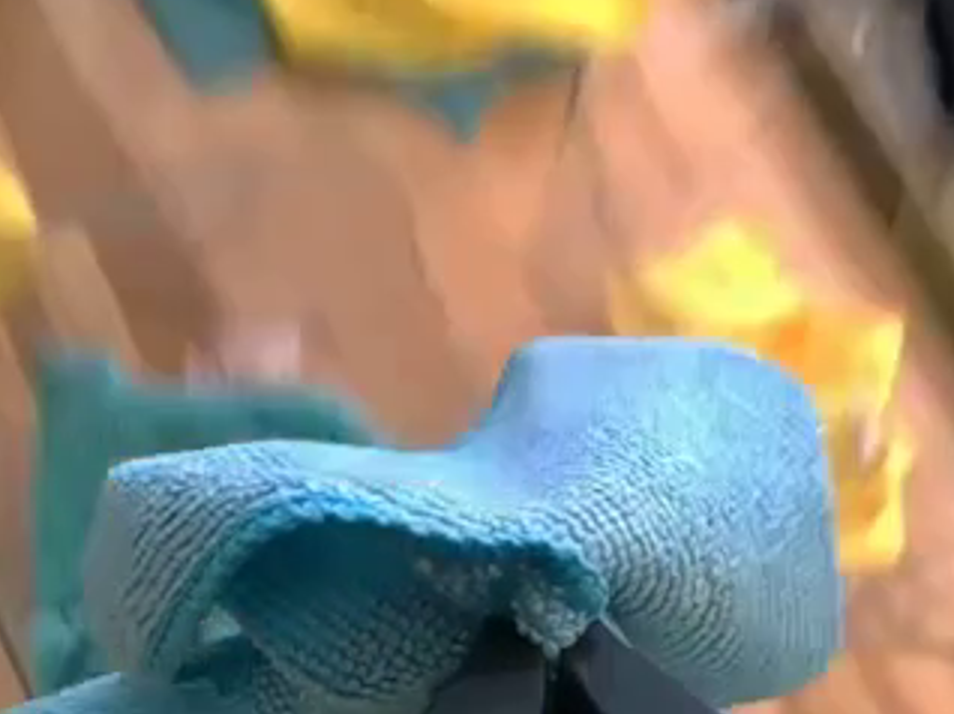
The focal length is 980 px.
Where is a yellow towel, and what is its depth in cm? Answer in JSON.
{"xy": [373, 10], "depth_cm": 43.1}
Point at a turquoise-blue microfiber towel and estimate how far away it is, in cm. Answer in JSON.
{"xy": [619, 505], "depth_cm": 11.1}
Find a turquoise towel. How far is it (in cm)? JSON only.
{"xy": [235, 37], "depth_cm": 44.5}
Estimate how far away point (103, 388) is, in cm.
35.3
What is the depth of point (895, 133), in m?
0.516
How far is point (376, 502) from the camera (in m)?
0.105
